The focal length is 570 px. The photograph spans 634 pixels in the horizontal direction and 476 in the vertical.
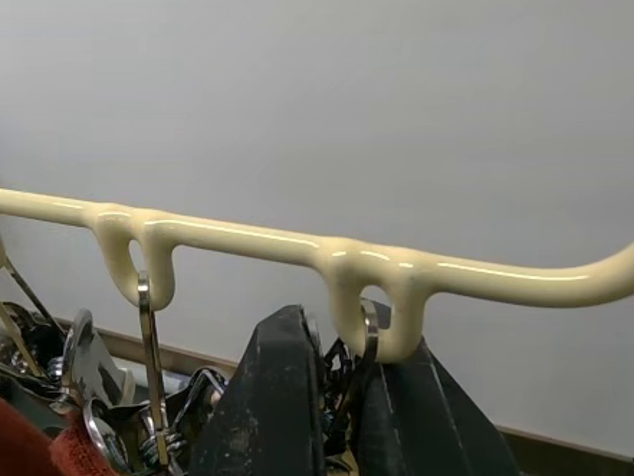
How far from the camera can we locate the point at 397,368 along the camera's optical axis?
78 mm

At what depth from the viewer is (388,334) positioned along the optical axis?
3.10 inches

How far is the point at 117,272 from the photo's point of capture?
9.5 cm

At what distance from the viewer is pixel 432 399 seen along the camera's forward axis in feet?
0.238

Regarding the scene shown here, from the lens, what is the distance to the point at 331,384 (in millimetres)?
83

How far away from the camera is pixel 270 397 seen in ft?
0.230

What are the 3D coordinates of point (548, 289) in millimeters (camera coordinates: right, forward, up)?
(28, 70, -6)

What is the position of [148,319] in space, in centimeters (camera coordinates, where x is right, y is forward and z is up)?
(-3.1, 10.2, -1.5)

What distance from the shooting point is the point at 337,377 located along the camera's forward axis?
0.084m

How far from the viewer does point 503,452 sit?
67 millimetres

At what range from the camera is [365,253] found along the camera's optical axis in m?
0.077
